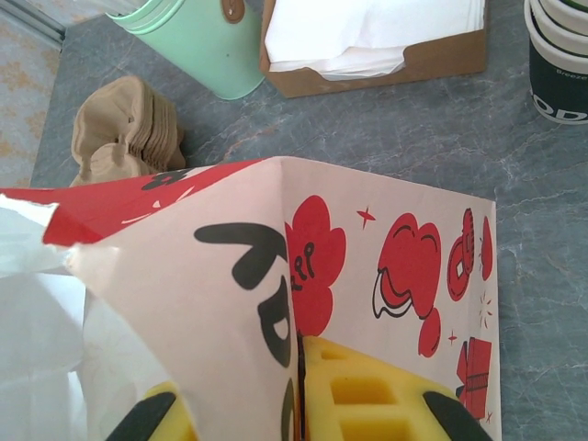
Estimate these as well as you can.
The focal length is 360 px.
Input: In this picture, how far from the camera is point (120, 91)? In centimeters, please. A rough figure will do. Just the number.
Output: 42
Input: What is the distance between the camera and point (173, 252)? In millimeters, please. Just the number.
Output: 68
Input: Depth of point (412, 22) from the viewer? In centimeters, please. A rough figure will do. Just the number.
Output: 31
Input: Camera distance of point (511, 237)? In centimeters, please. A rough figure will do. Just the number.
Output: 28
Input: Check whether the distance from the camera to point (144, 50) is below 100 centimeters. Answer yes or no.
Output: yes
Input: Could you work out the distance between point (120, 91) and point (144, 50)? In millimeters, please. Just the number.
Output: 188
